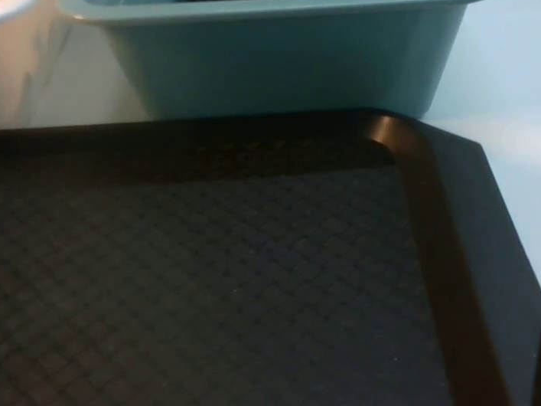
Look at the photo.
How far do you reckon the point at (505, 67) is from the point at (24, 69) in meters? roughly 0.310 m
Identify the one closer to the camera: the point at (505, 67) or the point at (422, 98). The point at (422, 98), it seems.
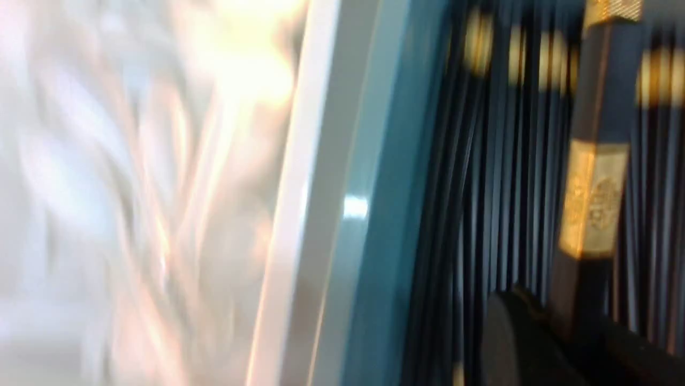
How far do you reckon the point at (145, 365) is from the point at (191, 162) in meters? roughly 0.117 m
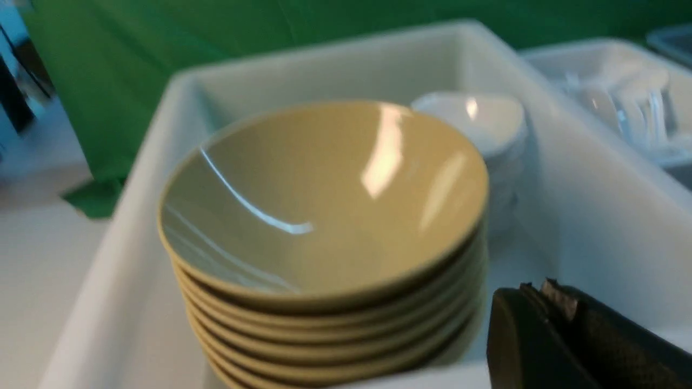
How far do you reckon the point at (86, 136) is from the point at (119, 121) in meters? roughly 0.058 m
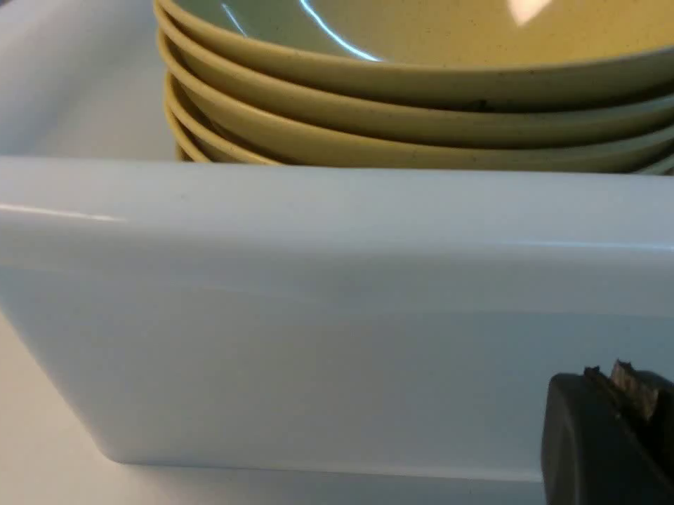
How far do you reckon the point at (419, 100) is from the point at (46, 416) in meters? roughly 0.219 m
